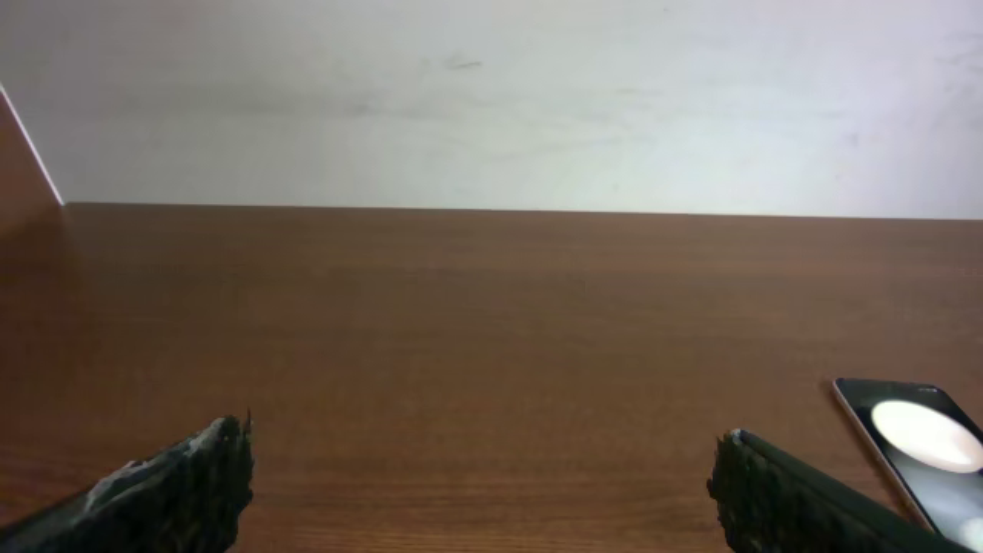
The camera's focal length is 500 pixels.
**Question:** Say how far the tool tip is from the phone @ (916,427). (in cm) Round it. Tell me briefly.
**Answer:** roughly 35 centimetres

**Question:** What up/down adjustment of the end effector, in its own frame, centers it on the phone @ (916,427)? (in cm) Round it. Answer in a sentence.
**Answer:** Go 15 centimetres down.

